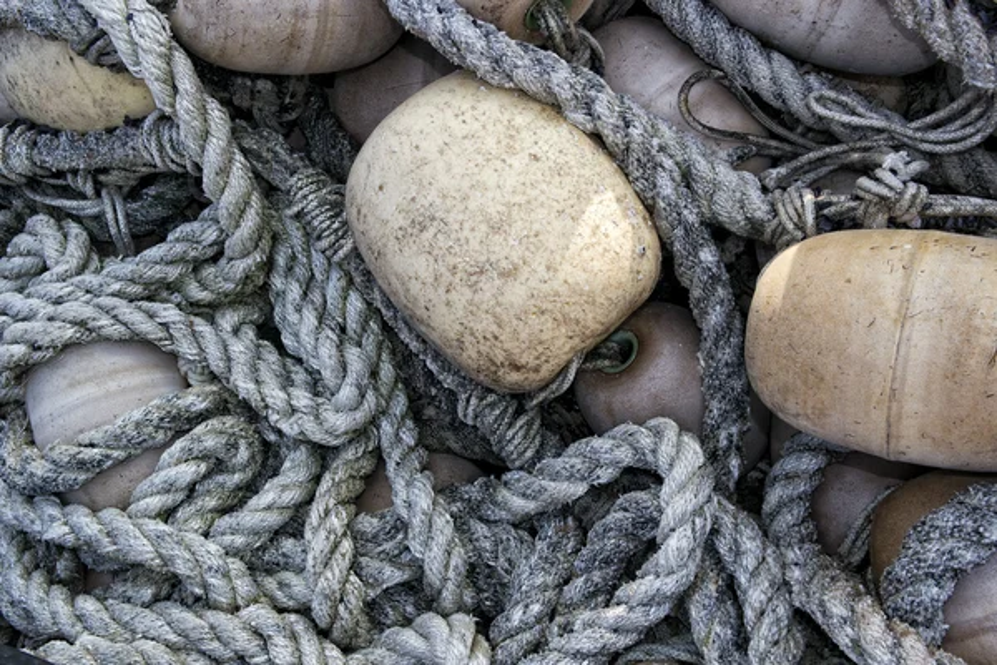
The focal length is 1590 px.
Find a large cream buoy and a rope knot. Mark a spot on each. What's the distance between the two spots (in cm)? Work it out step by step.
Large cream buoy: at (499, 231), depth ≈ 99.8 cm
Rope knot: at (893, 193), depth ≈ 101.8 cm
Difference in the image plane ≈ 25.4 cm
Depth difference = 101.8 - 99.8 = 2.0 cm
Total distance = √(difference in the image plane² + depth difference²) = √(25.4² + 2.0²) = 25.5 cm
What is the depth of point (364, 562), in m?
1.056
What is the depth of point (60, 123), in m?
1.123
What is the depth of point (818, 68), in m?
1.114
